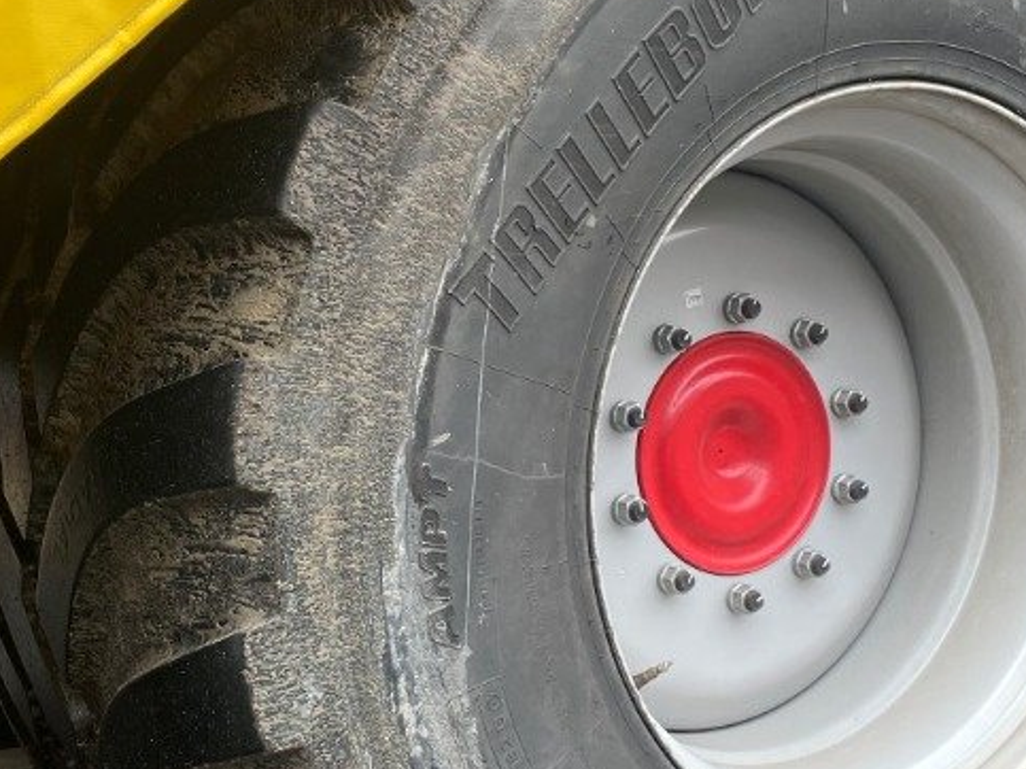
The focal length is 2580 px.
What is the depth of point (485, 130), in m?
2.38
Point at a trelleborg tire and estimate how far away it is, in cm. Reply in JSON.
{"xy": [470, 440], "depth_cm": 240.2}
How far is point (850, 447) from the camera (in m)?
3.01
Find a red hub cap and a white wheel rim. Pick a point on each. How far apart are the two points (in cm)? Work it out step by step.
Red hub cap: at (733, 453), depth: about 289.4 cm
White wheel rim: at (935, 455), depth: about 305.5 cm
Gap across the image: about 26.0 cm
Depth gap = 305.5 - 289.4 = 16.1 cm
Distance = sqrt(gap across the image^2 + depth gap^2) = sqrt(26.0^2 + 16.1^2) = 30.6 cm
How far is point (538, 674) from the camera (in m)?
2.45
